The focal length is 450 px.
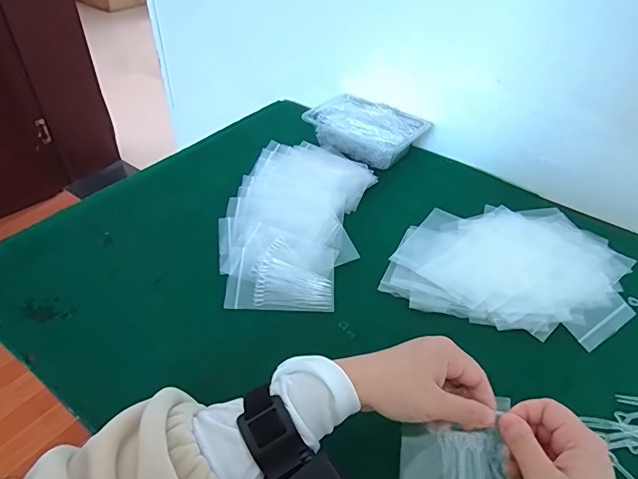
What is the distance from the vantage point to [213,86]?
1168 mm

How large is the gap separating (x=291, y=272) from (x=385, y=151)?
0.26 meters

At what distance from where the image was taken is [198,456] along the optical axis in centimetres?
30.3

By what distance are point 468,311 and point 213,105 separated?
0.95 m

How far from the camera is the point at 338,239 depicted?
564 millimetres

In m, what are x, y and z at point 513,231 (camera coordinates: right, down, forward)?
(0.250, -0.010, 0.582)

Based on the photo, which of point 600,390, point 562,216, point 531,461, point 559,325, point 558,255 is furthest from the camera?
point 562,216

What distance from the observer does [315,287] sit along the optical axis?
0.52m

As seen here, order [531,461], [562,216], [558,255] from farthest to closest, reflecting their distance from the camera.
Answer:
[562,216] → [558,255] → [531,461]

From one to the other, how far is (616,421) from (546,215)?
28.0 cm

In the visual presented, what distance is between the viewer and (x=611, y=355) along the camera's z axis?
463mm

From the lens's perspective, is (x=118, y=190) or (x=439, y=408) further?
(x=118, y=190)

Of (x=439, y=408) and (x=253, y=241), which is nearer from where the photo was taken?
(x=439, y=408)

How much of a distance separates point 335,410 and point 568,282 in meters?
0.33

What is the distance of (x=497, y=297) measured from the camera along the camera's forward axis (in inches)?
19.58

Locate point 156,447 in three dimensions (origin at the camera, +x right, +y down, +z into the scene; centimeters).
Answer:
(-10.8, 13.8, 30.2)

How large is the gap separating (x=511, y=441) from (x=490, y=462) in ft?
0.08

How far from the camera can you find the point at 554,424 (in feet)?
1.09

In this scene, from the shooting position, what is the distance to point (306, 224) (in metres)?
0.57

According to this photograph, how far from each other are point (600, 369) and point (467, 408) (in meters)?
0.20

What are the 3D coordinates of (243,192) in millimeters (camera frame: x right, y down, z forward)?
(-100, -63, 598)

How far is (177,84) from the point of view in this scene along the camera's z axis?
1.14 meters
